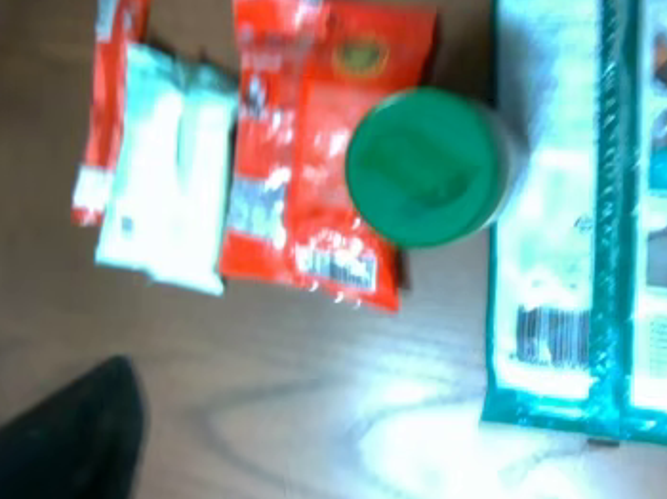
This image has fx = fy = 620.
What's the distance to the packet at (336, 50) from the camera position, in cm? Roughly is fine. Maybe 32cm.
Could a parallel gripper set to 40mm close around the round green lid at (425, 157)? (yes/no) No
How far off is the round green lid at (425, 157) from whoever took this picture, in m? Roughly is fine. 0.25m.
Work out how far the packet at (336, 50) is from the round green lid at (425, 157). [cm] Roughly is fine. My estimate is 10cm.
